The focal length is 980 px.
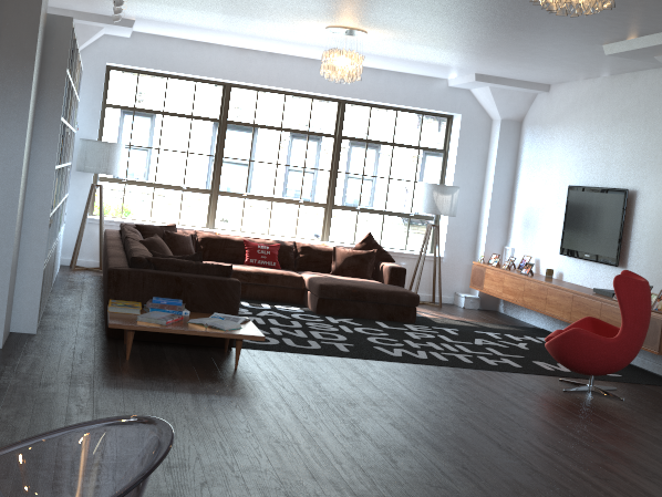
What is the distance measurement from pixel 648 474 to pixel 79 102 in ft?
27.2

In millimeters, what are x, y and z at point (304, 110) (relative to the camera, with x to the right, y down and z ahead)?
(-349, -1852, 13060)

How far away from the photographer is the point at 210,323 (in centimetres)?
712

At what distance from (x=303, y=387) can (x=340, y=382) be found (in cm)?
43

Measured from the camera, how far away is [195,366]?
7.00 m

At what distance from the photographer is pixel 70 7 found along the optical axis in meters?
10.7

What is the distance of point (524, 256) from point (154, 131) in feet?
16.3

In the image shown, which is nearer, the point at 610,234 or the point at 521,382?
the point at 521,382

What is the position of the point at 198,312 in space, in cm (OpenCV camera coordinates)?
(-105, 51, 777)

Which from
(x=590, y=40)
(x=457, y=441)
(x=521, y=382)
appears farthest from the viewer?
(x=590, y=40)

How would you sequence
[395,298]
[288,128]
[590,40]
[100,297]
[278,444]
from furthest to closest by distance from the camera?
[288,128] > [395,298] > [100,297] > [590,40] > [278,444]

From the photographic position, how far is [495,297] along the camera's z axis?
13.2 meters

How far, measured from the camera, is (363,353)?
8.43 metres

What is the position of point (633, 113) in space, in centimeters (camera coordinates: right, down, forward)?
(319, -143, 1034)

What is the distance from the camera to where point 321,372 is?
291 inches

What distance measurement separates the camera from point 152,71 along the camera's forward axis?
12.5m

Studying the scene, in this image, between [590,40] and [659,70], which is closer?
[590,40]

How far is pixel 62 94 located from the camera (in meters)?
7.33

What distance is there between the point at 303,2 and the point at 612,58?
320 cm

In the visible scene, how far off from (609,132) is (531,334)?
2408 mm

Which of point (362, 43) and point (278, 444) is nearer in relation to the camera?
point (278, 444)

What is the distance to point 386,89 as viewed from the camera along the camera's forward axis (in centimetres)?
1290

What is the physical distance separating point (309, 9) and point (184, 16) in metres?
1.92
